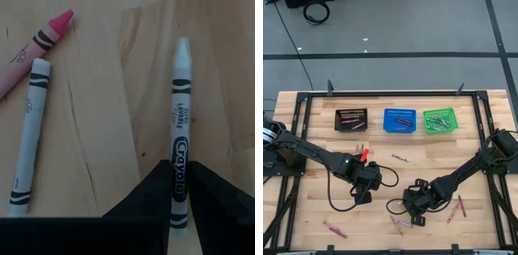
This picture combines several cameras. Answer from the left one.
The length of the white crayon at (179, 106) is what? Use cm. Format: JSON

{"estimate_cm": 9.5}

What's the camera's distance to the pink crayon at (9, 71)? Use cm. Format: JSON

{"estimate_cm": 12.0}

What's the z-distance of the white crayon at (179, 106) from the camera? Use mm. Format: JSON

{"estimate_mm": 108}

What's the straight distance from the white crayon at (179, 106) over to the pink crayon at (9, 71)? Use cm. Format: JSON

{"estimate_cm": 9.1}

